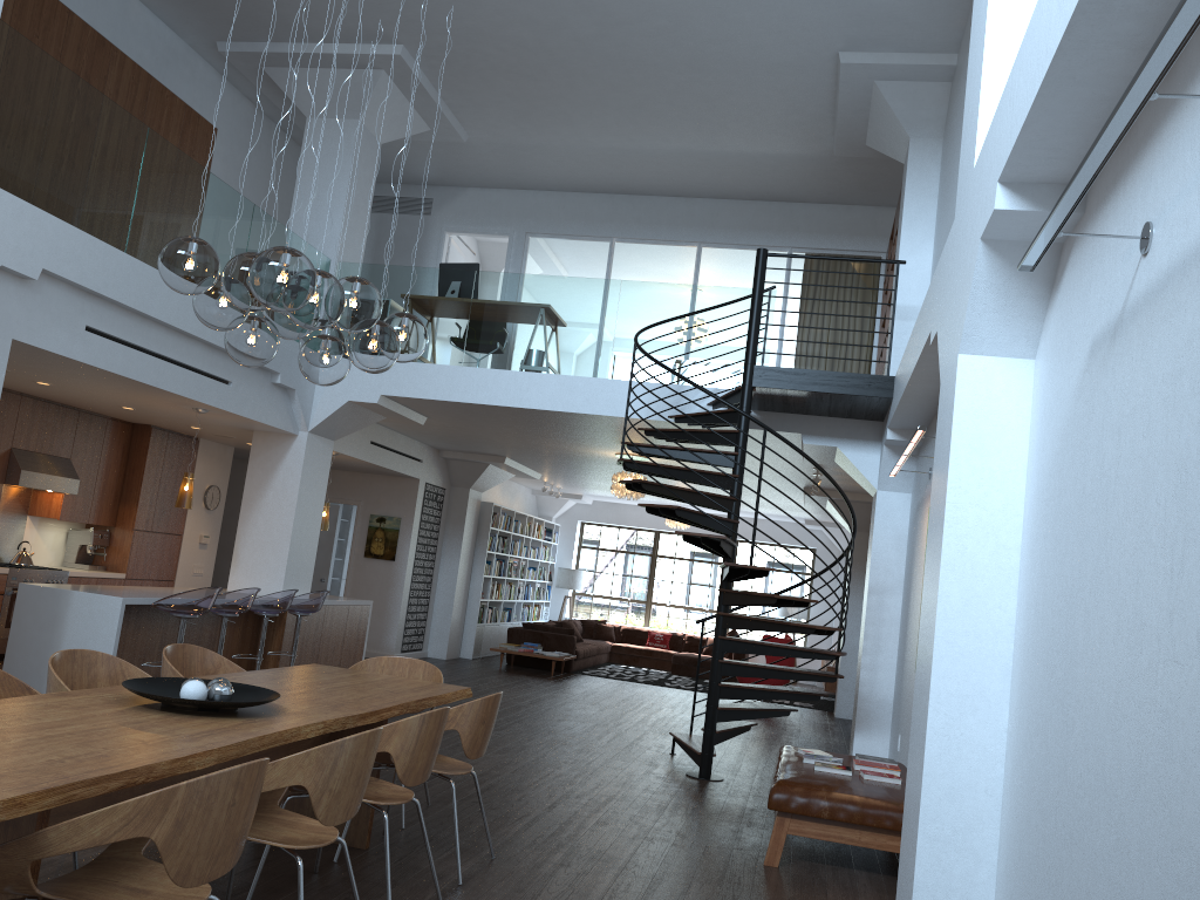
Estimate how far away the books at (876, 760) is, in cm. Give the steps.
Opposite edges: (854, 761), (898, 763)
Real size ~ 29.9 cm
Size in pixels = sqrt((898 - 854)**2 + (763 - 761)**2) = 44 px
Focal length ~ 1040 px
Depth = focal length * real size / size in pixels = 1040 * 29.9 / 44 = 706.7 cm
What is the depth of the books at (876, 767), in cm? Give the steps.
Opposite edges: (853, 763), (900, 769)
Real size ~ 30.8 cm
Size in pixels = sqrt((900 - 853)**2 + (769 - 763)**2) = 47 px
Depth = focal length * real size / size in pixels = 1040 * 30.8 / 47 = 681.5 cm
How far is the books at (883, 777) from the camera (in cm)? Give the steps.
Opposite edges: (860, 774), (901, 779)
Real size ~ 25.5 cm
Size in pixels = sqrt((901 - 860)**2 + (779 - 774)**2) = 41 px
Depth = focal length * real size / size in pixels = 1040 * 25.5 / 41 = 646.8 cm
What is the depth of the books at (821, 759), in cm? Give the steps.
Opposite edges: (802, 757), (844, 764)
Real size ~ 27.1 cm
Size in pixels = sqrt((844 - 802)**2 + (764 - 757)**2) = 43 px
Depth = focal length * real size / size in pixels = 1040 * 27.1 / 43 = 655.4 cm
